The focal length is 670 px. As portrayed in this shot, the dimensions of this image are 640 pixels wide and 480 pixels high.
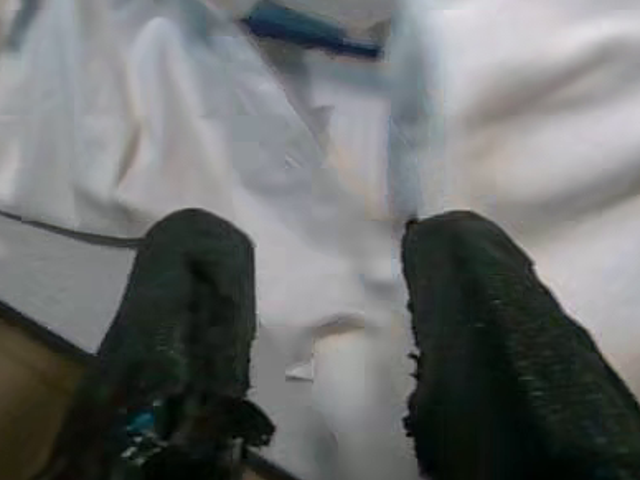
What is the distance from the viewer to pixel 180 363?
0.064 metres

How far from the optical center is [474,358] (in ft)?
0.227

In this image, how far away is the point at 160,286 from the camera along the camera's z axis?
7.4cm

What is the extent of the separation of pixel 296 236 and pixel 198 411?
229 millimetres

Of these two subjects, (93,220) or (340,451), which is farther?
(93,220)

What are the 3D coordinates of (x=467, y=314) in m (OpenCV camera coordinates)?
(0.016, 0.008, 0.074)

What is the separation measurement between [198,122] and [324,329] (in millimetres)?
108

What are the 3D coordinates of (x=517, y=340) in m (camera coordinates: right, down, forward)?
(0.019, 0.010, 0.067)

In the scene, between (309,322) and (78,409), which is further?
(309,322)

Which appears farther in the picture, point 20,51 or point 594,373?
point 20,51

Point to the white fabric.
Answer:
[550, 47]

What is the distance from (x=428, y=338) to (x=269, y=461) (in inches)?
7.57

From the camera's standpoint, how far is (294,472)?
0.837 ft

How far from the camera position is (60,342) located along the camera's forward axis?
0.946ft

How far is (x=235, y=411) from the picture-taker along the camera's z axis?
0.218ft

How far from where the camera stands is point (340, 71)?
0.290m

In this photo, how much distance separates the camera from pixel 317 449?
0.859 feet

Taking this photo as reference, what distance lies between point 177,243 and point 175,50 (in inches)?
9.36
